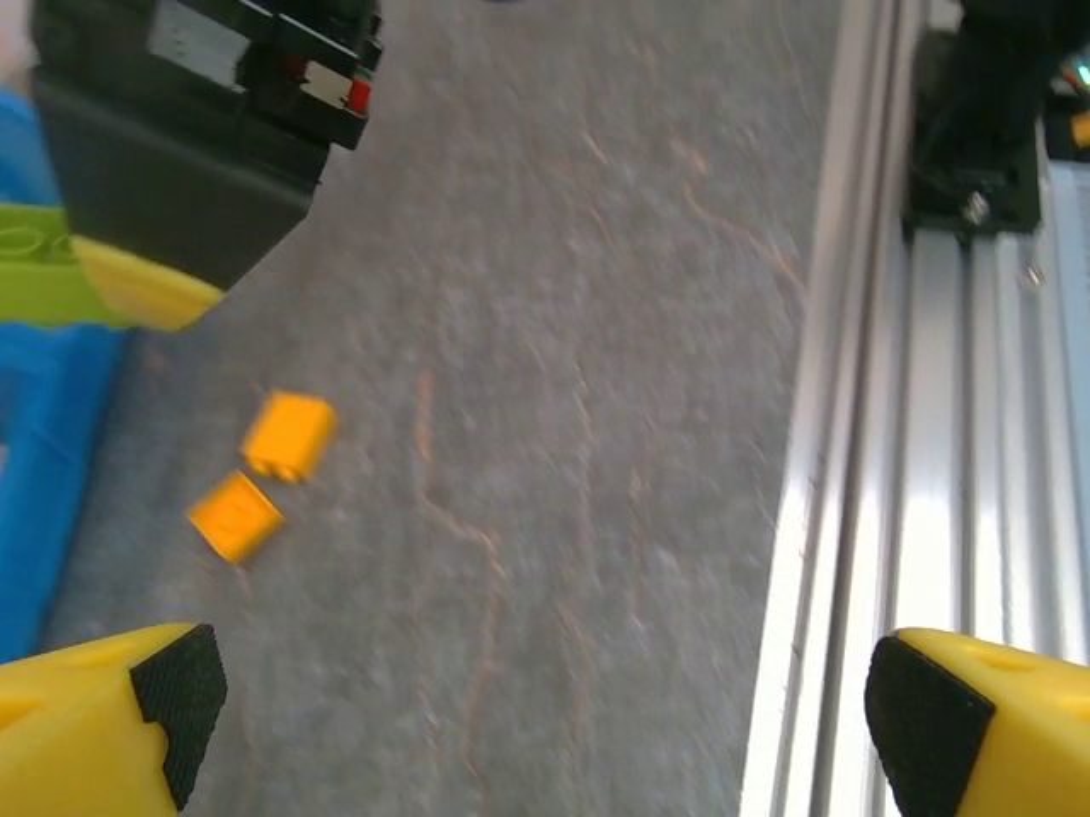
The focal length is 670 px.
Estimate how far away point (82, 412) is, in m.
0.337
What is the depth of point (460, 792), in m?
0.258
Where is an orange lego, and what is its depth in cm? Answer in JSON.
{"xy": [285, 443], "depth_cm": 33.3}
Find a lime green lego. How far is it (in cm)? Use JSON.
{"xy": [46, 290], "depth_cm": 19.1}
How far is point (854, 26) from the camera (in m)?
0.503
